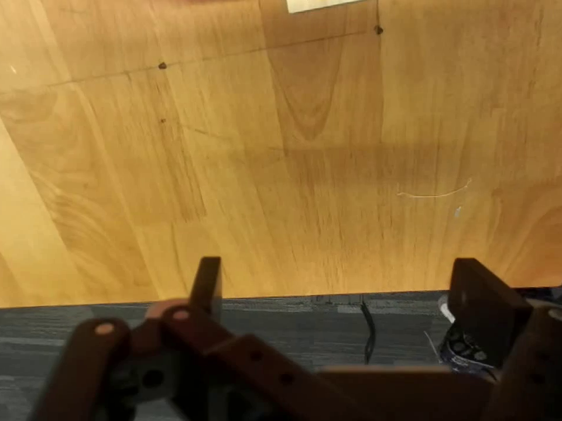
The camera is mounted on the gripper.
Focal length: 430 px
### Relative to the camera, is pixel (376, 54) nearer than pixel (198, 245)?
Yes.

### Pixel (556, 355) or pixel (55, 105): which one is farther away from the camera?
pixel (55, 105)

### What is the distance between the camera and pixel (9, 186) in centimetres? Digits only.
38.7

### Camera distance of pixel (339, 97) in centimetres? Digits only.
31.3

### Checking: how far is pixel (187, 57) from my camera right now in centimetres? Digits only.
30.8

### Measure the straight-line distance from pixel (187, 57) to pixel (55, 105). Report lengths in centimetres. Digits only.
12.2

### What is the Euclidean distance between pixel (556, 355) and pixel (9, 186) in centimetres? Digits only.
43.0

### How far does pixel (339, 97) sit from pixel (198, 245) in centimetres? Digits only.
18.7

